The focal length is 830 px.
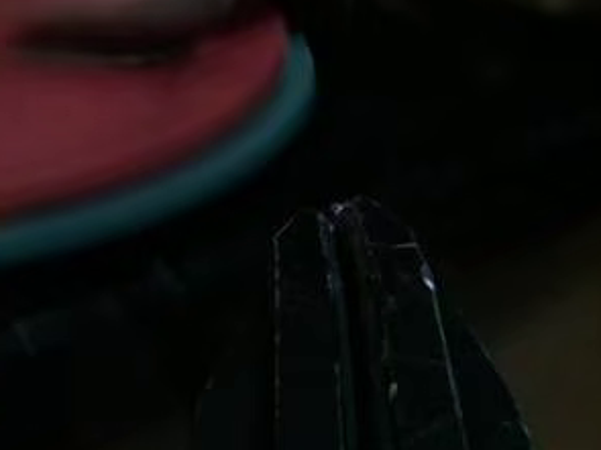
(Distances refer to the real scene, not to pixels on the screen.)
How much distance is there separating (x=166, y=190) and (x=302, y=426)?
12.2 centimetres

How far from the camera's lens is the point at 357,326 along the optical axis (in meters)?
0.084

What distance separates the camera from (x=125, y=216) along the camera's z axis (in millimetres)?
182

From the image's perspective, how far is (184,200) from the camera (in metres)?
0.190

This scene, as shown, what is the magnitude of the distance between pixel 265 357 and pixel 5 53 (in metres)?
0.194

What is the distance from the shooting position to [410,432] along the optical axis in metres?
0.071

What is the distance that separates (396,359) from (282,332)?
0.43 inches

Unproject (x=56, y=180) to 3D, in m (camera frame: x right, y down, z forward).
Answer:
(-0.052, -0.010, 0.174)

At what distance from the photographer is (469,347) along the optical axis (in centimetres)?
7.9

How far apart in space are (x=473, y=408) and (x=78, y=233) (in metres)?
0.121

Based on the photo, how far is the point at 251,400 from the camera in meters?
0.076

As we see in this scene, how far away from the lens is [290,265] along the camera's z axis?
0.089 metres

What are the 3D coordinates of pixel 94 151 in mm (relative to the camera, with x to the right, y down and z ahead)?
(-46, -17, 184)

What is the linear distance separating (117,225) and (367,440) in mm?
117

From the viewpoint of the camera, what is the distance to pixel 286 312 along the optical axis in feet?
0.270

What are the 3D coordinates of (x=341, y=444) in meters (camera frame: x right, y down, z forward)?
(0.003, 0.018, 0.070)

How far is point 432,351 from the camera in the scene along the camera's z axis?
78 millimetres

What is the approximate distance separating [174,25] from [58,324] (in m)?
0.110
